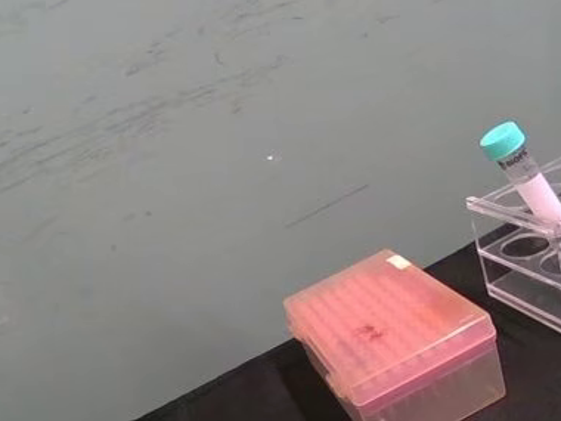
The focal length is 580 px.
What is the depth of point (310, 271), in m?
0.757
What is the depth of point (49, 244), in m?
0.650
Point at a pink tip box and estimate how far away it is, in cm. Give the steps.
Pixel: (400, 347)
Endpoints: (329, 384), (473, 304)
Size in pixels = sqrt((473 - 329)^2 + (384 - 304)^2) = 165 px
Actual size: about 8.8 cm
Distance = focal length * actual size / size in pixels = 580 * 8.8 / 165 = 30.9 cm
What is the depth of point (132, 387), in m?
0.733
